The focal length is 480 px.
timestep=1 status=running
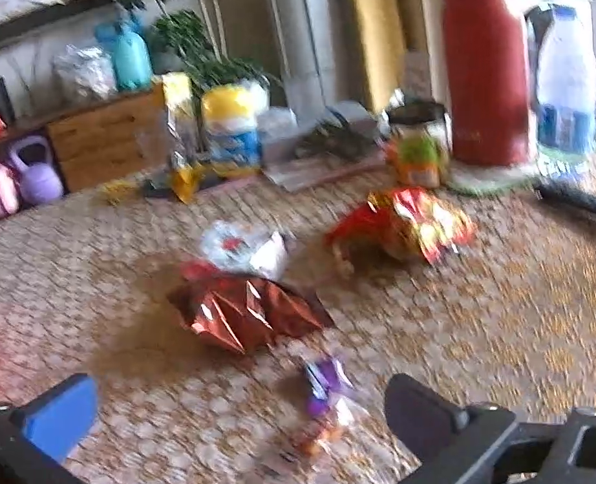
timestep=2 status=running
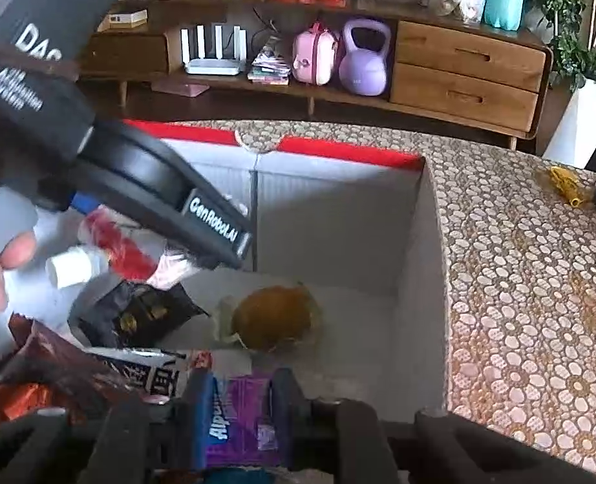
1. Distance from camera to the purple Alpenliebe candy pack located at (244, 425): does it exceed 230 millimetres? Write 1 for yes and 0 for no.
0
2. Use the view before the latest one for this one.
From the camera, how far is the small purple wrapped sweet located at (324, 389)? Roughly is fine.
255 millimetres.
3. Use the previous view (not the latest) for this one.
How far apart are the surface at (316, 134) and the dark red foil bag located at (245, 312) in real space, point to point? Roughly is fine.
356 millimetres.
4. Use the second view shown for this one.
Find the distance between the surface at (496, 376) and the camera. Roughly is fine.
271 millimetres.
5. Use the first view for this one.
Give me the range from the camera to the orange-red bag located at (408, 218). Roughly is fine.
334 millimetres.
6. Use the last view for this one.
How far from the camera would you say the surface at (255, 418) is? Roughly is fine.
113 millimetres.
